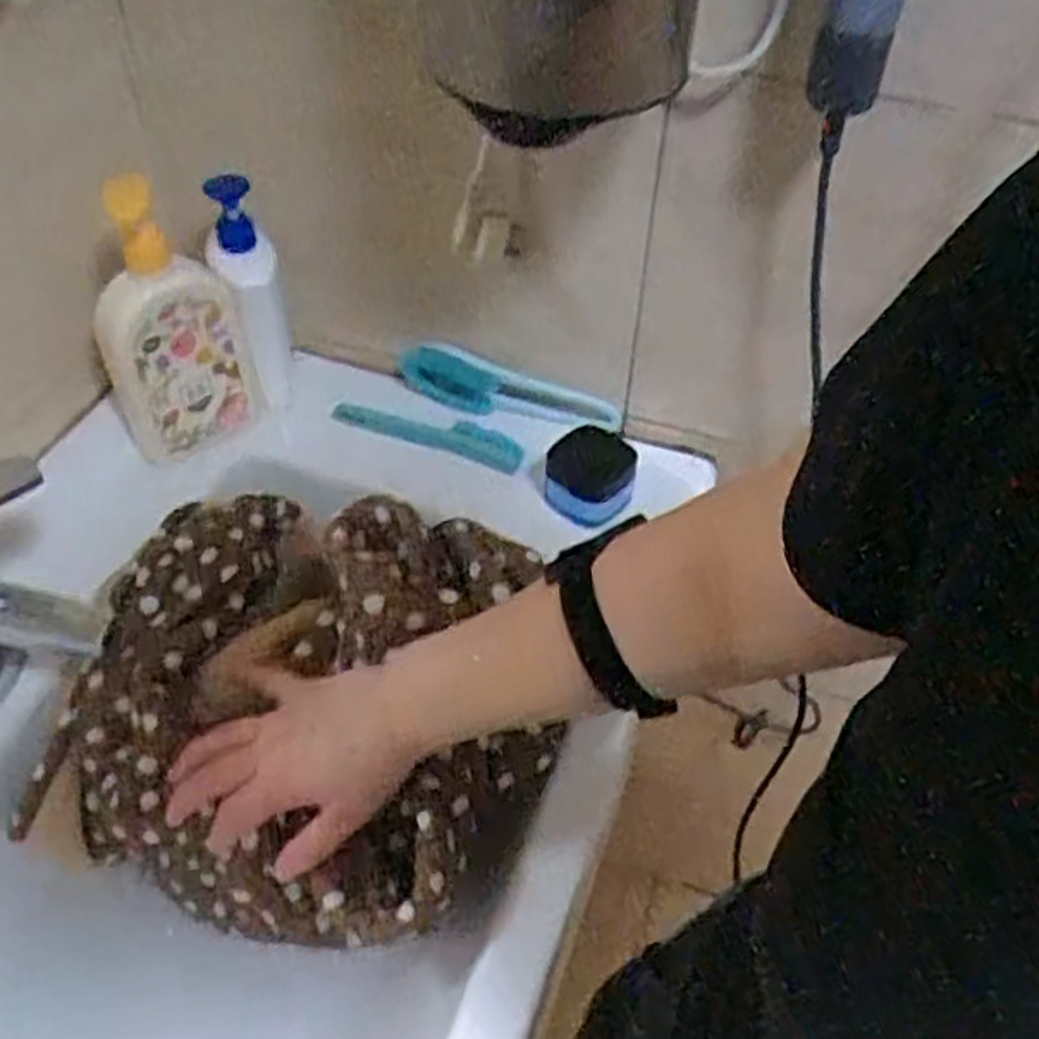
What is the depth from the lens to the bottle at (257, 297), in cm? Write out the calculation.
Edge pixels: (204, 180), (287, 401)
True size across the view ≈ 19.2 cm
Apparent size = √((287 - 204)² + (401 - 180)²) = 236 px
Focal length ≈ 980 px
Depth = focal length · true size / apparent size = 980 · 19.2 / 236 = 79.7 cm
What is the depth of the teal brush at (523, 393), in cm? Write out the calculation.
Edge pixels: (403, 353), (617, 430)
True size across the view ≈ 19.6 cm
Apparent size = √((617 - 403)² + (430 - 353)²) = 227 px
Depth = focal length · true size / apparent size = 980 · 19.6 / 227 = 84.6 cm
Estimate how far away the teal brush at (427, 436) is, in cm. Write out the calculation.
Edge pixels: (336, 405), (521, 463)
True size across the view ≈ 16.3 cm
Apparent size = √((521 - 336)² + (463 - 405)²) = 194 px
Depth = focal length · true size / apparent size = 980 · 16.3 / 194 = 82.3 cm
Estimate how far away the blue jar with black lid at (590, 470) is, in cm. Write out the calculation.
Edge pixels: (590, 425), (590, 529)
True size across the view ≈ 8.3 cm
Apparent size = 529 - 425 = 104 px
Depth = focal length · true size / apparent size = 980 · 8.3 / 104 = 78.2 cm
